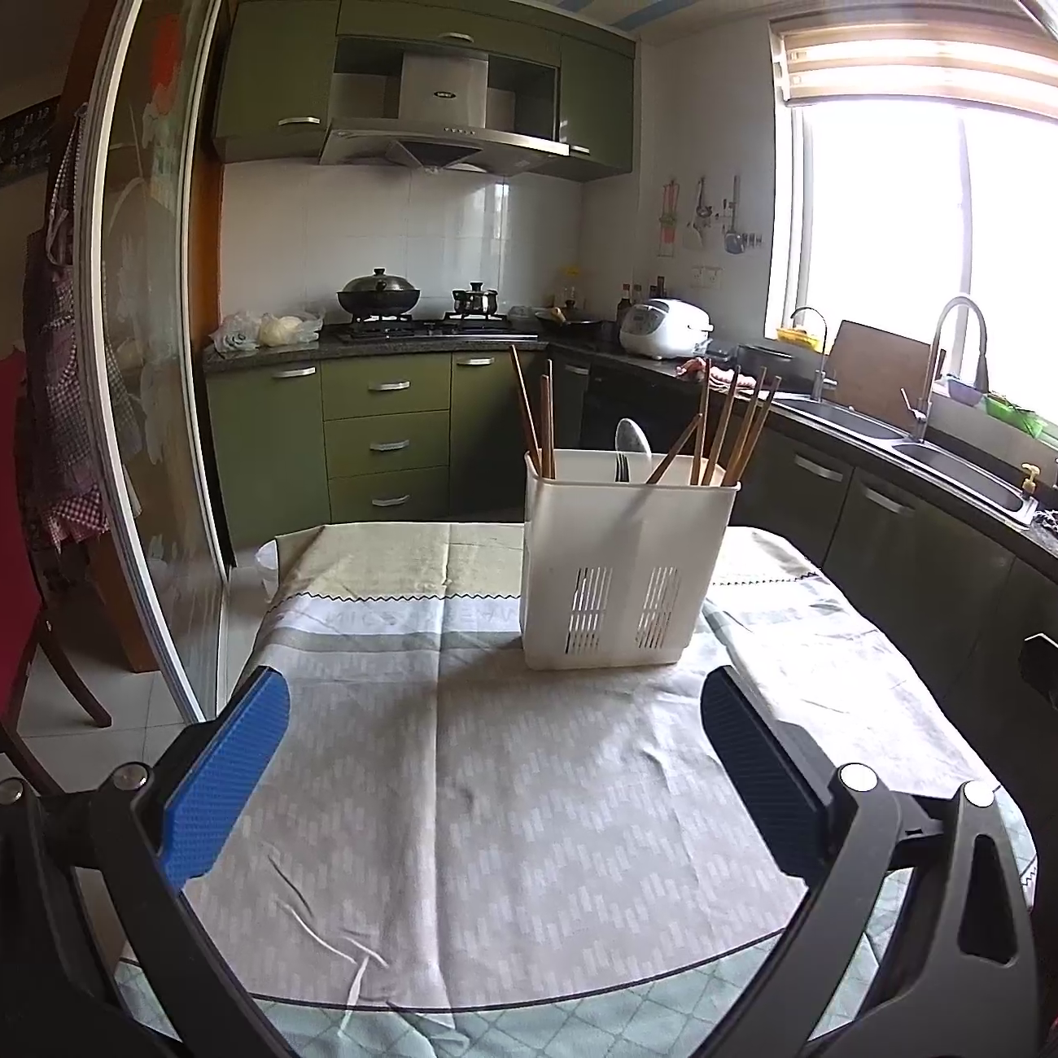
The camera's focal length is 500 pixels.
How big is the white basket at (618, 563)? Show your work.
Real size: about 16.2 cm
Edges: (624, 665), (633, 453)
Size in pixels = sqrt((633 - 624)^2 + (665 - 453)^2) = 212 px
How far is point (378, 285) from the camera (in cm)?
164.3
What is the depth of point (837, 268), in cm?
125.4
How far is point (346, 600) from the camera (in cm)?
44.4
